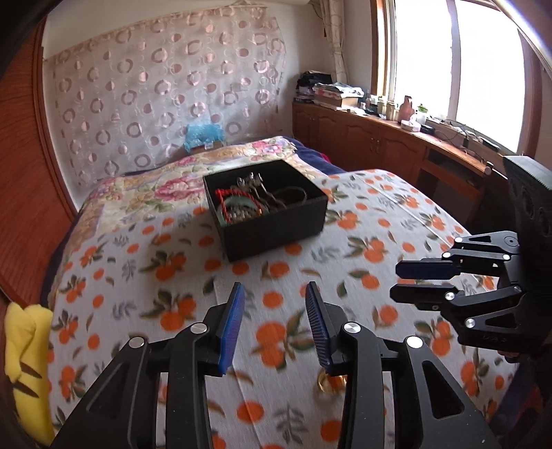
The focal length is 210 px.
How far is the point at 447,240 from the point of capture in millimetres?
262

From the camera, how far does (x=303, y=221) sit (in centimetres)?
24.5

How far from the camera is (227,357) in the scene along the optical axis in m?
0.074

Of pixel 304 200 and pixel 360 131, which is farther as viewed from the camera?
pixel 360 131

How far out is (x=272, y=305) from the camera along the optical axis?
0.200 meters

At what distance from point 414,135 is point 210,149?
1567 millimetres

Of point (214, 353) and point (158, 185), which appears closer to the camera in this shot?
point (214, 353)

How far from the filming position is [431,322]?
0.557 feet

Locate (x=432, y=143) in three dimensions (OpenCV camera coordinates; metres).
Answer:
(0.921, -0.540, 0.909)

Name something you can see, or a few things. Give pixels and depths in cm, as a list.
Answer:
- black jewelry-filled box (265, 214): 21.3 cm
- orange-print white bedspread (362, 221): 29.5 cm

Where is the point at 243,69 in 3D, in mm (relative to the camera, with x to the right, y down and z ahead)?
(-306, -1560, 1535)

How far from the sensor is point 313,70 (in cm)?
178.4

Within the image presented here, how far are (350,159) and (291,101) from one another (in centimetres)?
98.8

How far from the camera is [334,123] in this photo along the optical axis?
1605mm

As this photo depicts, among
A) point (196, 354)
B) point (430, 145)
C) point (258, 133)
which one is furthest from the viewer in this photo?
point (258, 133)

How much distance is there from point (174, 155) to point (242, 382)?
209.2 centimetres

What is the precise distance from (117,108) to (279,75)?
5.228ft

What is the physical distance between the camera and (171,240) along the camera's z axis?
269mm
